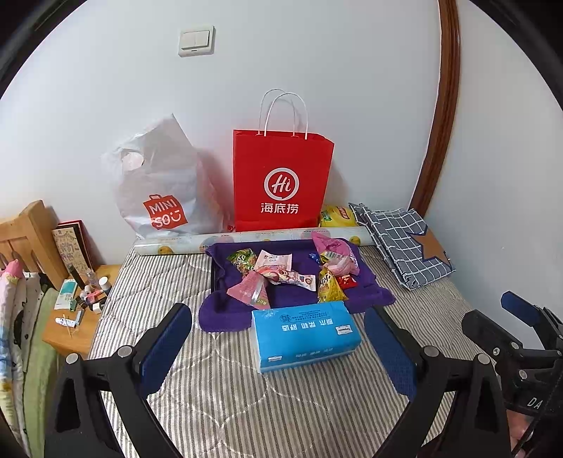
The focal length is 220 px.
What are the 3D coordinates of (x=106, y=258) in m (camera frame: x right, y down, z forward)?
(-0.658, 0.051, 0.642)

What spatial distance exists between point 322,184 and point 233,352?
42.1 cm

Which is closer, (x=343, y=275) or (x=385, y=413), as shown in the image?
(x=385, y=413)

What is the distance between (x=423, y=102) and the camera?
48.6 cm

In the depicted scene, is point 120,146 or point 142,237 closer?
point 120,146

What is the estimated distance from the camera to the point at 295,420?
22.4cm

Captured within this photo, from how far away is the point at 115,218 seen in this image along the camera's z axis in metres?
0.561

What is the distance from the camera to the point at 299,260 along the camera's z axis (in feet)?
1.663

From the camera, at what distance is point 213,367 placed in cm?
28.3

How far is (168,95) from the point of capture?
15.52 inches

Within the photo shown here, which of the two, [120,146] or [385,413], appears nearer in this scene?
[385,413]

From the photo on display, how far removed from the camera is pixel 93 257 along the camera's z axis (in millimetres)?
621

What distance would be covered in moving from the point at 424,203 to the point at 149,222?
3.012ft

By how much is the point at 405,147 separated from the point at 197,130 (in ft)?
2.147

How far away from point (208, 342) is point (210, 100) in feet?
1.744

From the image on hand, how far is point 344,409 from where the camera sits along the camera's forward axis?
0.781 ft

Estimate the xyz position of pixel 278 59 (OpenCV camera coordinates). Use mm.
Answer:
(2, -459, 388)

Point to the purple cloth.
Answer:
[366,292]

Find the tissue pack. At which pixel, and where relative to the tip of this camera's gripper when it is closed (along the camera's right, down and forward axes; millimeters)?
(304,333), offset (39, 91, 157)
